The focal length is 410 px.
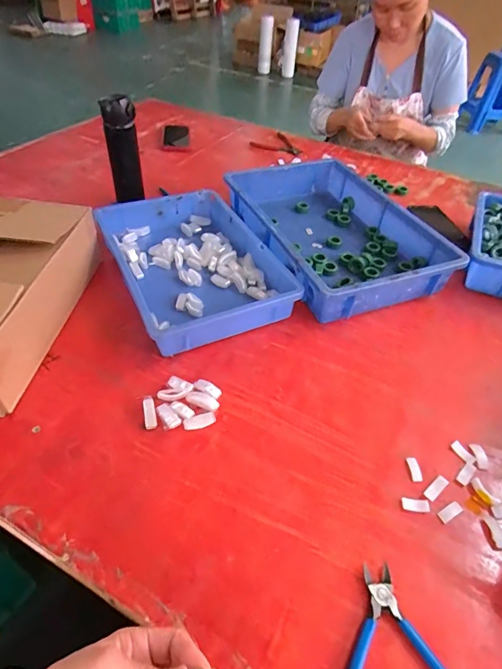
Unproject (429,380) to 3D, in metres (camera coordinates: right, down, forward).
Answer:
(0.263, 0.067, 0.599)

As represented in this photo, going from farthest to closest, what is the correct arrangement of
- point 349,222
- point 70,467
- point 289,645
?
1. point 349,222
2. point 70,467
3. point 289,645

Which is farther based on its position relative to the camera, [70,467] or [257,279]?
[257,279]

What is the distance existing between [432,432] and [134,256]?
56.1 centimetres

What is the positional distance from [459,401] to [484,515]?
0.16m

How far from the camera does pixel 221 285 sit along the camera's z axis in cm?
70.6

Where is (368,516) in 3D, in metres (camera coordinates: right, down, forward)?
(0.131, 0.202, 0.451)

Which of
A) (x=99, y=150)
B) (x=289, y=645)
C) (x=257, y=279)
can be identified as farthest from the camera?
(x=99, y=150)

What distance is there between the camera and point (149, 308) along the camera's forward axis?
2.116 ft

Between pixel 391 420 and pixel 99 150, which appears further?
pixel 99 150

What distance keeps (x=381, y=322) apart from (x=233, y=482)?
0.37 meters

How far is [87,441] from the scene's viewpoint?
0.49 m

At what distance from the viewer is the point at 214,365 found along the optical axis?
0.59 meters

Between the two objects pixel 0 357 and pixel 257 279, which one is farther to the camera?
pixel 257 279

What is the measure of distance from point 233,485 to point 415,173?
39.20 inches

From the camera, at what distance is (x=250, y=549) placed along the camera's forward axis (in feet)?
1.37

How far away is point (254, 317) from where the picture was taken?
0.62 metres

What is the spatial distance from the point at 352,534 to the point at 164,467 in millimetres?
222

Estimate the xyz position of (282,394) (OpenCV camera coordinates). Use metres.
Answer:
(0.044, 0.083, 0.562)

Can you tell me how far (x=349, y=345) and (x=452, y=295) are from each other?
26.5 centimetres

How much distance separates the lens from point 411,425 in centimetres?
53.9

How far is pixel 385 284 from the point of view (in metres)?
0.64

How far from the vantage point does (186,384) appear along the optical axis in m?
0.55
